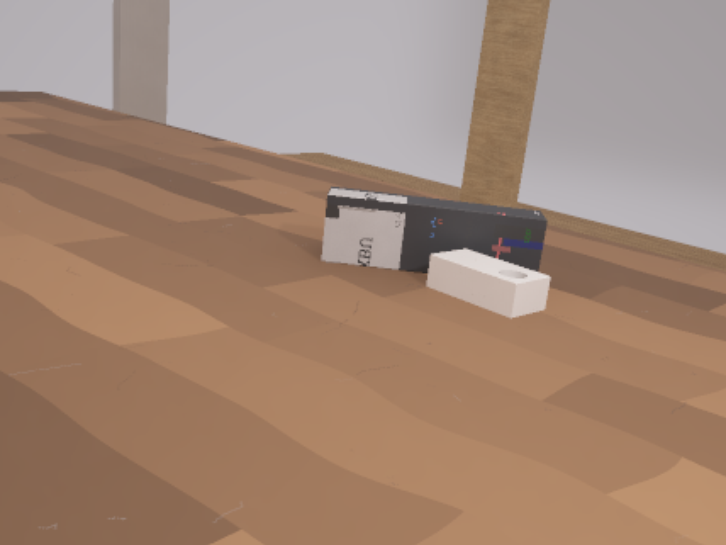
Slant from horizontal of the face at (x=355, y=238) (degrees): 90°
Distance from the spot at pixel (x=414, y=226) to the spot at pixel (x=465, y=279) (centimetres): 6.4 cm
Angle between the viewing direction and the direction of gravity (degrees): 74°
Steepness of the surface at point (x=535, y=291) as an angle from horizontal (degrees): 90°
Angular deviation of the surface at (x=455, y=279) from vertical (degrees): 0°
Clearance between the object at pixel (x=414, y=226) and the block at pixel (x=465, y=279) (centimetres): 0.5 cm
